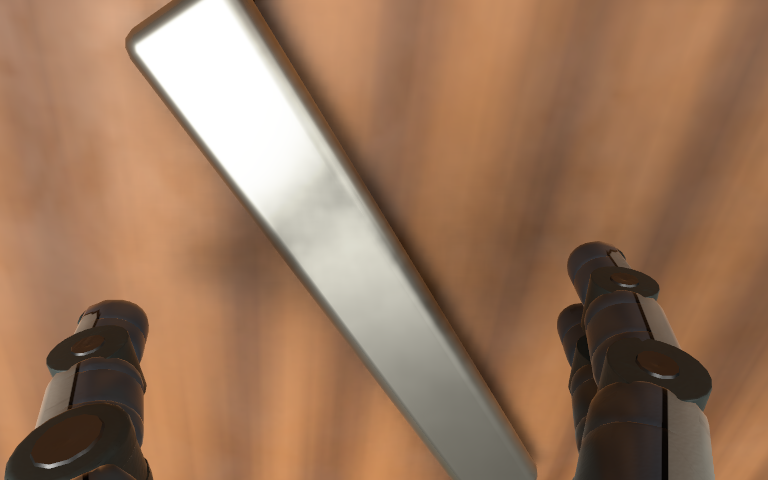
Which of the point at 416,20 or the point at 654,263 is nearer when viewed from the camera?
the point at 416,20

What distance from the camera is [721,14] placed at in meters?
0.120

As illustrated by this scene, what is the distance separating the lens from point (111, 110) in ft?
0.399

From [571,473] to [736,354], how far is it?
0.088 m

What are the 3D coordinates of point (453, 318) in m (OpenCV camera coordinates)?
(0.026, 0.029, 0.159)

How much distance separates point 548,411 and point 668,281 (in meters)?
0.072

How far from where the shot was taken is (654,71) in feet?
0.411

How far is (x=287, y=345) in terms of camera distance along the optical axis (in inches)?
6.30

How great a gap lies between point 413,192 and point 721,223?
0.357 ft

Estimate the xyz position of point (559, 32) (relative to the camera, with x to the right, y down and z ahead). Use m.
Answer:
(0.049, -0.058, 0.119)

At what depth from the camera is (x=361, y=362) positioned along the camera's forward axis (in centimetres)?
16.5

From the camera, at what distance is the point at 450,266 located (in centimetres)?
14.9

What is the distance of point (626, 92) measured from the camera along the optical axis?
0.418 feet

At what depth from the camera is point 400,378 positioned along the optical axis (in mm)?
154

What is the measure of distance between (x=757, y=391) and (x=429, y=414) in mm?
145

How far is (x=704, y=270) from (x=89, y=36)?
21.1 centimetres

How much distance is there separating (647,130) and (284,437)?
17.7 cm

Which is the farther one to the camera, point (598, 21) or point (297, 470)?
point (297, 470)

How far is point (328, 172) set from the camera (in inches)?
4.74

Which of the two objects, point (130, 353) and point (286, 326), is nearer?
point (130, 353)

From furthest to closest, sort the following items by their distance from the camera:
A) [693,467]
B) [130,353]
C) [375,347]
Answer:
1. [375,347]
2. [130,353]
3. [693,467]

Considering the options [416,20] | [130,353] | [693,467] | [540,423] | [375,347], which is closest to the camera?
[693,467]

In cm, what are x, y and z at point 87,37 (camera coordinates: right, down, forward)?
(-7.9, -5.4, 11.4)
